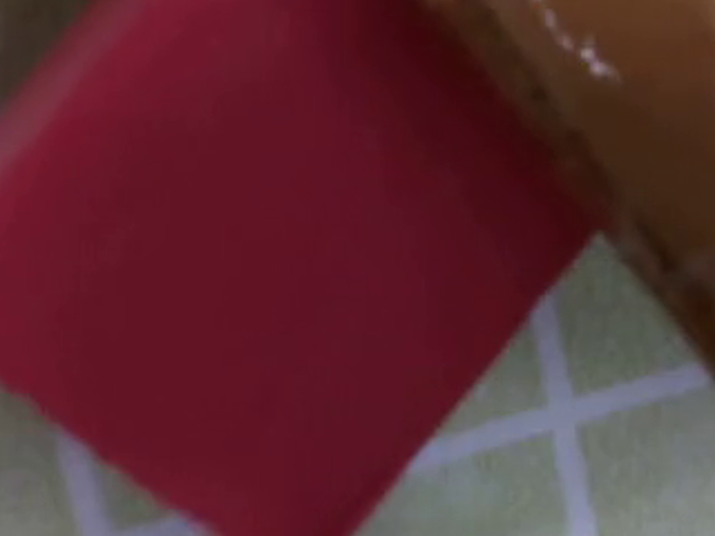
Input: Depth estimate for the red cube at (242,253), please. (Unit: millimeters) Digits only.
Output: 88
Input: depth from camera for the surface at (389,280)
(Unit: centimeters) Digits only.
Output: 9
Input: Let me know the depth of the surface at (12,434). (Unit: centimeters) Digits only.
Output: 12
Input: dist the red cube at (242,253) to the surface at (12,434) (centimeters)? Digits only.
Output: 5
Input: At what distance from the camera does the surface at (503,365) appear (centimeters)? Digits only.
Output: 14
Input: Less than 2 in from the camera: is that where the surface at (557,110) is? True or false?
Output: False
